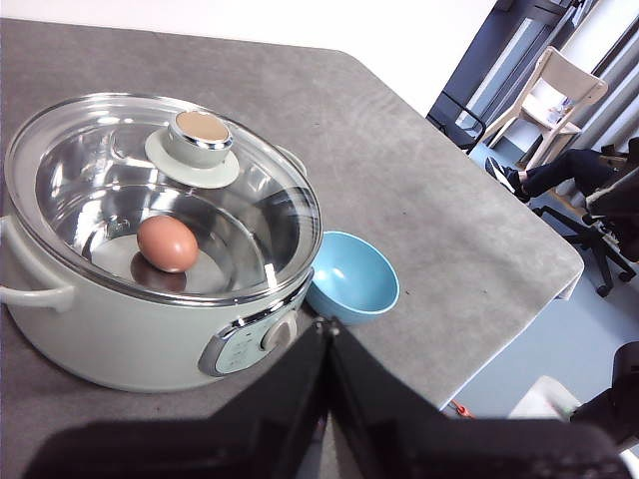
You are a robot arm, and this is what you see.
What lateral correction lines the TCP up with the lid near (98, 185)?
Left 204 mm
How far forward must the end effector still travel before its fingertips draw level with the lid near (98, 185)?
About 283 mm
